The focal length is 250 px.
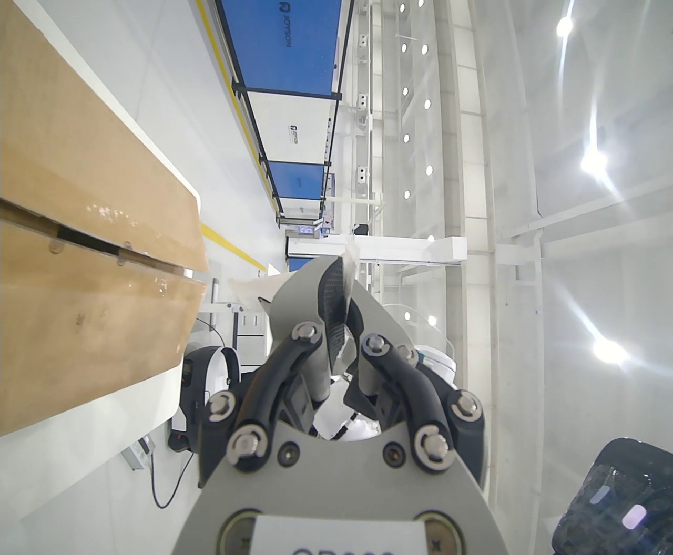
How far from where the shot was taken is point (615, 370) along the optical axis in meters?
3.315

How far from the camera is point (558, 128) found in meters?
4.001

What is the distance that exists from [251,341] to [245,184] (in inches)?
79.42

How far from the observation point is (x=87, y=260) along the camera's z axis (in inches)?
6.73

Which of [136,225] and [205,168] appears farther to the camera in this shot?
[205,168]

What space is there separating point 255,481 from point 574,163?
18.481 feet

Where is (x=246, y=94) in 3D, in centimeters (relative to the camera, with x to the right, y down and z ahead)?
(-104.9, -195.0, 258.6)

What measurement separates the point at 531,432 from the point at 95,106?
20.851ft

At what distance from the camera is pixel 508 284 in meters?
5.012

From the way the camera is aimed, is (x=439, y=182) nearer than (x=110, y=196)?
No

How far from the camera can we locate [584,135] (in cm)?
363.0

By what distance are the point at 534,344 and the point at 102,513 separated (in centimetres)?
573.2

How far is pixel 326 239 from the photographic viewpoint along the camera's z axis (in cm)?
648.3

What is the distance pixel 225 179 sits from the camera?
249.9cm

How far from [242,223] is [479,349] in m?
5.163

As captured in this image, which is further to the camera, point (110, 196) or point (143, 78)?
point (143, 78)

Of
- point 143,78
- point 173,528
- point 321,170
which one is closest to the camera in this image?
point 143,78

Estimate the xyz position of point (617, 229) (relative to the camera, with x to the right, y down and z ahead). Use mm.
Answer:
(3946, -694, 3342)

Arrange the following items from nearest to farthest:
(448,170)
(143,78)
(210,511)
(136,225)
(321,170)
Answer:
1. (210,511)
2. (136,225)
3. (143,78)
4. (321,170)
5. (448,170)

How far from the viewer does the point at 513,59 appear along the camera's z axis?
4.701m

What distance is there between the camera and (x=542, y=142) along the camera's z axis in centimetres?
430.0

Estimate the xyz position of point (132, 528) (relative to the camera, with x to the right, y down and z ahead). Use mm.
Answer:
(-1111, 1315, 1164)

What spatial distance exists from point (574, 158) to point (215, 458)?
5664 millimetres
